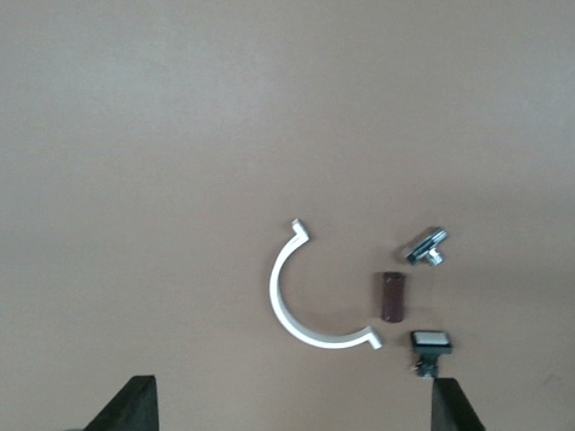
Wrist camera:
Question: Depth of point (322, 352) from the viewer? Use a full sentence.
Answer: The distance from the camera to point (322, 352) is 0.633 m.

Question: What's the camera depth reading for point (27, 218)? Use a full sentence.
Answer: Point (27, 218) has a depth from the camera of 0.639 m.

Question: I'd like the distance from the camera to point (65, 184). Use a full sentence.
Answer: The camera is separated from point (65, 184) by 0.625 m.

Question: What's the spatial distance between point (43, 136) and point (322, 352)? Use a full sentence.
Answer: A string stretched from point (43, 136) to point (322, 352) would measure 0.458 m.

